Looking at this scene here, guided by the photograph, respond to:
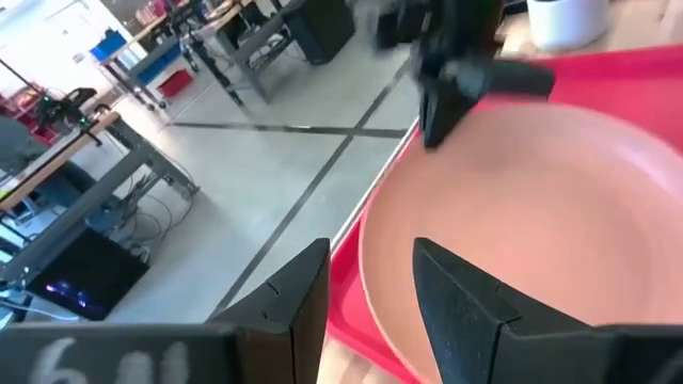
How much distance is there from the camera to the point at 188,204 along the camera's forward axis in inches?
114.66

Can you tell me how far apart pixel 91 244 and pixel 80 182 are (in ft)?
2.20

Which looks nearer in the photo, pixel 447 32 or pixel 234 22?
pixel 447 32

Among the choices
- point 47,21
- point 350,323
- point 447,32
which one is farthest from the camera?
point 47,21

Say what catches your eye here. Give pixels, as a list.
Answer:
- plate [534,214]

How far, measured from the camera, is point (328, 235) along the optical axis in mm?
1816

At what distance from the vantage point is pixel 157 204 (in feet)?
10.14

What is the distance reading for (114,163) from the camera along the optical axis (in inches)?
108.19

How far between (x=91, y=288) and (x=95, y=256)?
21.0cm

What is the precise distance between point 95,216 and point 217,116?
1891mm

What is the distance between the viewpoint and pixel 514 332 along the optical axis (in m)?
0.06

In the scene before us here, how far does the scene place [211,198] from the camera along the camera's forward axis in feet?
9.07

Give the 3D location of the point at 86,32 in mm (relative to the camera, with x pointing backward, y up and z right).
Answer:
(-4428, 2105, -3329)

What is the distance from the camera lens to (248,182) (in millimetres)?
2656

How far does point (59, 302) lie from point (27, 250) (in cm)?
42.9

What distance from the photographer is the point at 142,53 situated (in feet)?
15.94

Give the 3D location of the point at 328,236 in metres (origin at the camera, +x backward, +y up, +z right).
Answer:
(-1.810, -0.216, -0.082)

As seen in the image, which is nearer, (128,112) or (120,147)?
(120,147)
